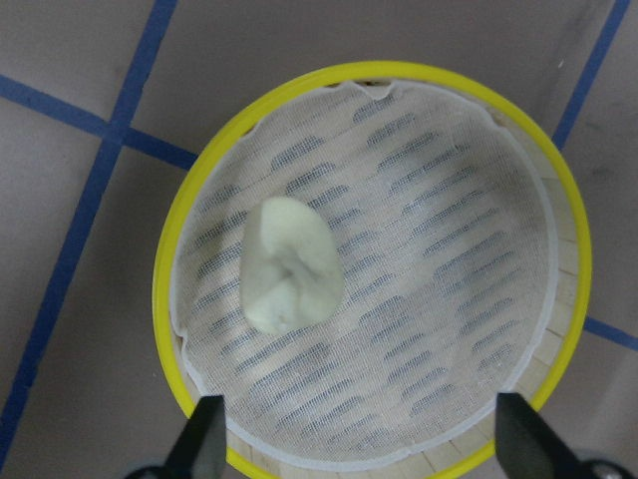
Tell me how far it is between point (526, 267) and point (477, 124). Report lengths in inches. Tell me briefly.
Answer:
The distance is about 3.6 inches.
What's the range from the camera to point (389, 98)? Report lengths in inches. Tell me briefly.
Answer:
The depth is 9.2 inches.
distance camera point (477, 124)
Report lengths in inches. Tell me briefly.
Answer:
Depth: 9.6 inches.
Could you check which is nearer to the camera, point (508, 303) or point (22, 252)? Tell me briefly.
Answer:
Point (22, 252), it seems.
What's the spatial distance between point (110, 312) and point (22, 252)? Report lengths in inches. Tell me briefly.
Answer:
Around 2.1 inches.
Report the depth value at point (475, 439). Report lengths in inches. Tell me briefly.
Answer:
Somewhere near 10.4 inches.
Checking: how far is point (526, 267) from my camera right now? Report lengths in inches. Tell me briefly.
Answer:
It's roughly 10.8 inches from the lens.
